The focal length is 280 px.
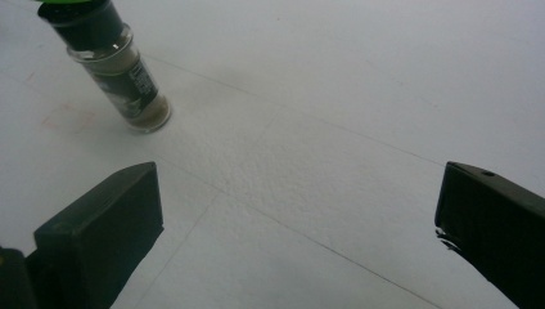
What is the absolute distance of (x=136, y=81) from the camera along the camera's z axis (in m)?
0.200

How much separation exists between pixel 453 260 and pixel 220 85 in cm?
22.6

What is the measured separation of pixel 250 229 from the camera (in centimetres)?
18.6

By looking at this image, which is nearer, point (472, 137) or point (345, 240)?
point (345, 240)

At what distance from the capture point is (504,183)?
0.237 ft

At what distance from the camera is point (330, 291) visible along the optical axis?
0.531 feet

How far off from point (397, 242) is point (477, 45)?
8.74 inches

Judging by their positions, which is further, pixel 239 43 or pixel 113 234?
pixel 239 43

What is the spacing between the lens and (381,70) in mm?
261

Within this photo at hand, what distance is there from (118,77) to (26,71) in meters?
0.200

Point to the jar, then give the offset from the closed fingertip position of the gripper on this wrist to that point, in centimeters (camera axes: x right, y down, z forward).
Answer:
(118,74), offset (-11.2, -6.1, 7.6)

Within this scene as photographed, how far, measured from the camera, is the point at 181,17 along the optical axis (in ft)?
1.108

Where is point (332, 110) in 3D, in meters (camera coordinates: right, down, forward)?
(0.051, -0.037, 0.238)

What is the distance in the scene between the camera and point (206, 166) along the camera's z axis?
0.709 ft

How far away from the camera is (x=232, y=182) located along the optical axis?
20.7 cm

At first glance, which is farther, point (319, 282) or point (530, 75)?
point (530, 75)

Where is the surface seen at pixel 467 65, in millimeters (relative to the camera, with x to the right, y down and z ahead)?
(180, -82, 256)

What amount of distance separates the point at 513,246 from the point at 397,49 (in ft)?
0.829
